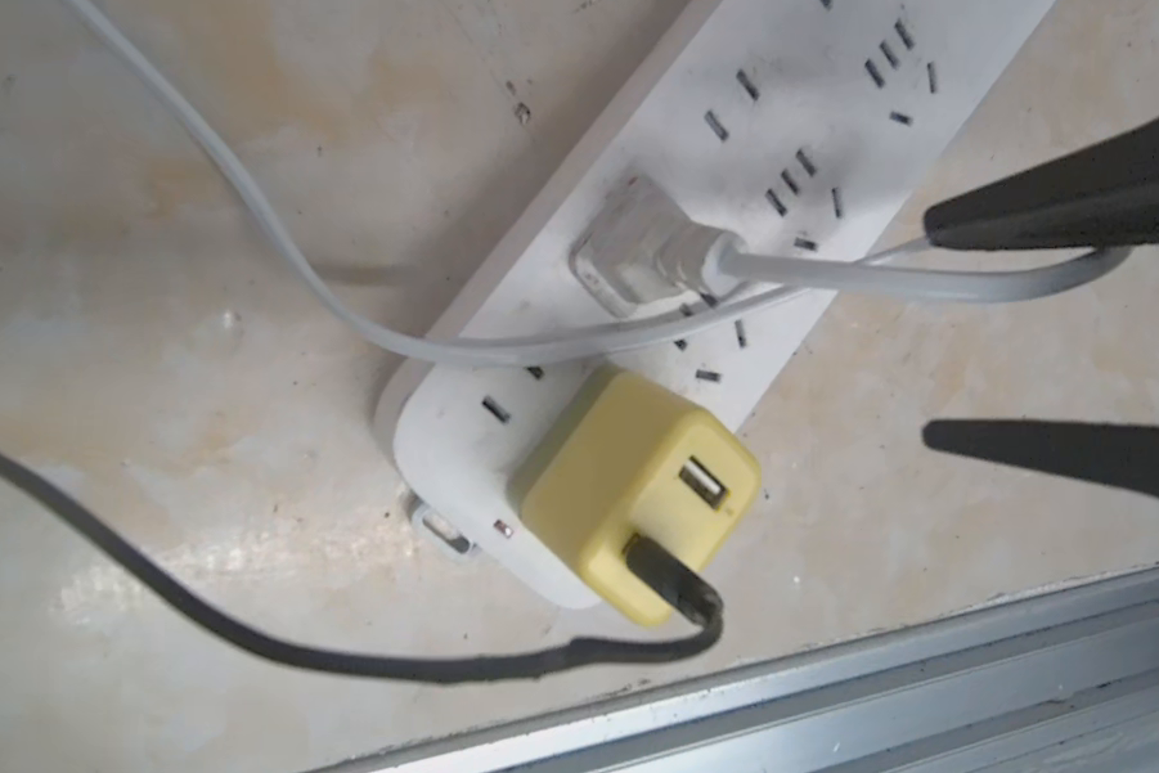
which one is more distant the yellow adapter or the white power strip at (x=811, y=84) white power strip
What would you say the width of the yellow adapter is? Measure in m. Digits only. 0.047
